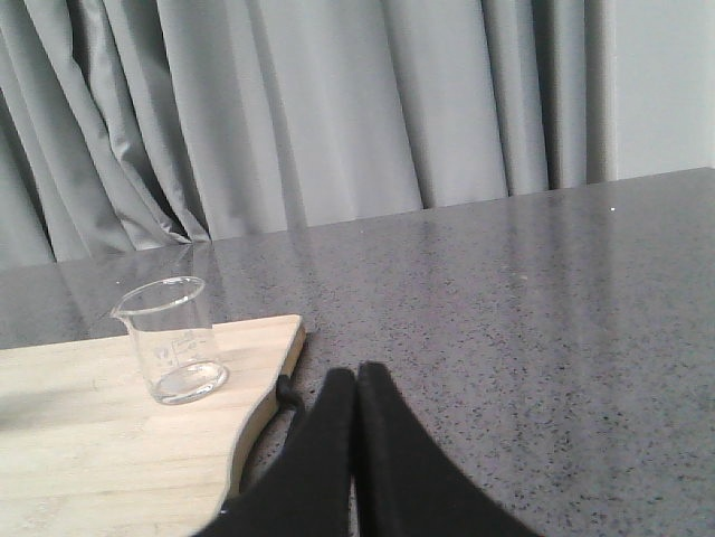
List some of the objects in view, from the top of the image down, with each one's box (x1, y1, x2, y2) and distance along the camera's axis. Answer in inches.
gray curtain: [0, 0, 611, 268], 27.2 in
clear glass beaker: [112, 276, 228, 404], 12.0 in
light wooden board: [0, 315, 305, 537], 11.4 in

